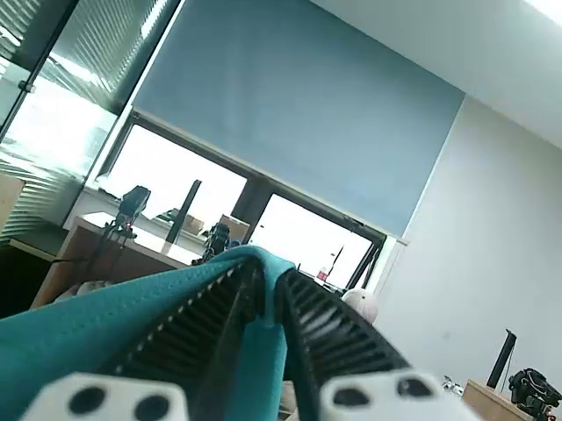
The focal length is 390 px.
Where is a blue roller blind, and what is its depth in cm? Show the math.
Location: (290, 115)
Endpoints: (171, 30), (435, 159)
Span in pixels = √((435 - 171)² + (159 - 30)²) = 294 px
Real span ≈ 181.1 cm
Distance = focal length × real span / span in pixels = 390 × 181.1 / 294 = 240.2 cm
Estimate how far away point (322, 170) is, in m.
2.484
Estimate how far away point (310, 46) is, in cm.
244.6
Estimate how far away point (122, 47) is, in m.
1.962
